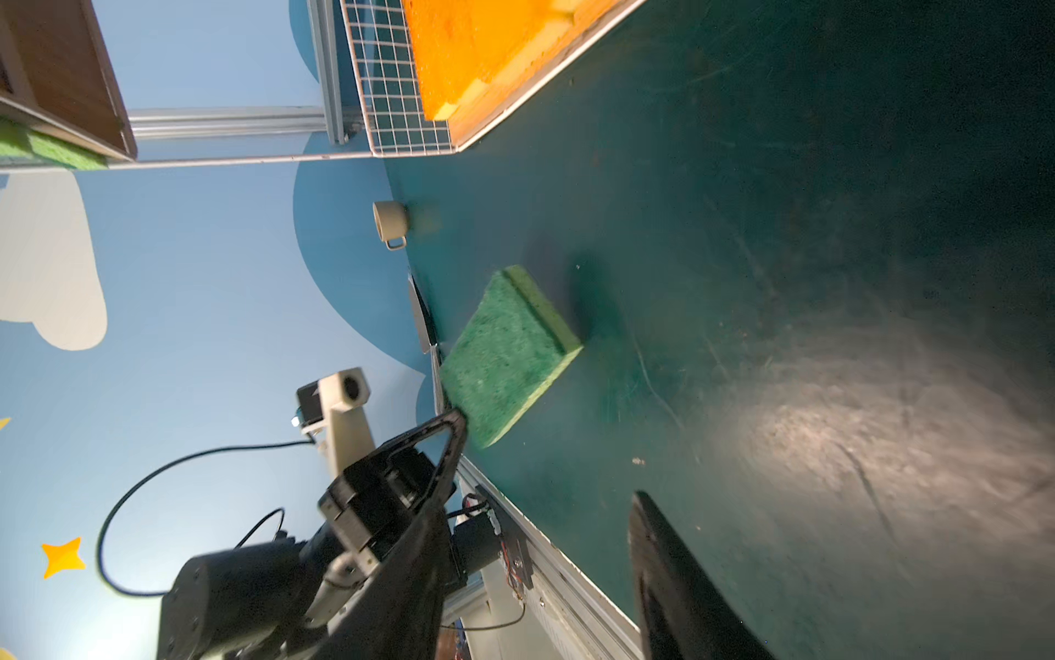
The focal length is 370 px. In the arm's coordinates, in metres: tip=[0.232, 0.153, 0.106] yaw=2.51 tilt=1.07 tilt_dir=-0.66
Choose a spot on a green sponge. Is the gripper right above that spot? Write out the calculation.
Green sponge: pixel (518, 345)
Where the gripper would land: (767, 398)
Error right in the picture: about -0.134 m
Error up in the picture: about -0.037 m (measured in the arm's xy plane; from this camera angle, the point appears above the landing spot)
Picture right, in the arm's axes = (cos(yaw), sin(yaw)) = (cos(2.51), sin(2.51)) = (-0.807, 0.590)
Picture up, in the arm's axes = (-sin(yaw), cos(yaw)) = (-0.590, -0.807)
Move = error right * picture right + error up * picture up = -0.134 * (-0.807, 0.590) + (-0.037) * (-0.590, -0.807) = (0.130, -0.049) m
Goal = tip + move = (0.232, 0.153) + (0.130, -0.049) = (0.362, 0.104) m
Length of the move = sqrt(0.130^2 + (-0.049)^2) = 0.139 m
Lined up (within 0.02 m)? 0.139 >= 0.02, so no
